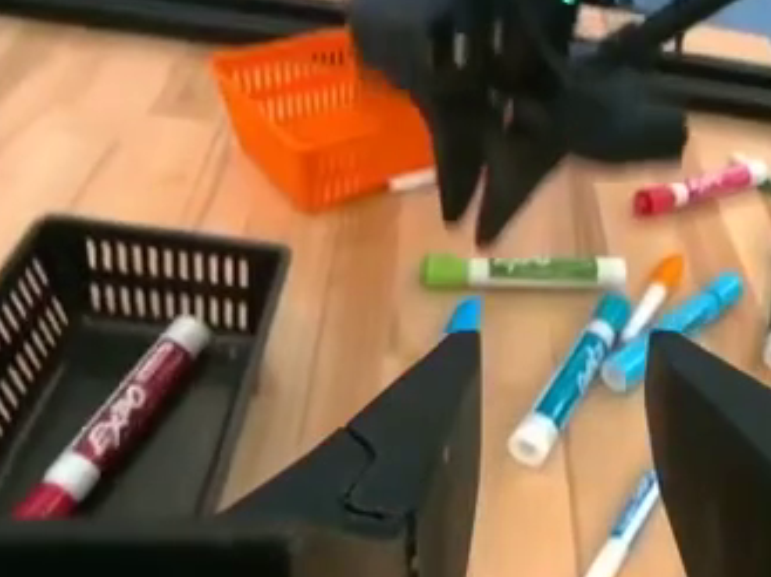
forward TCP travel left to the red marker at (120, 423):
17 centimeters
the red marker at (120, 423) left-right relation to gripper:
left
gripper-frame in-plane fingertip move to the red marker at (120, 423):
left: 16 centimeters, down: 12 centimeters
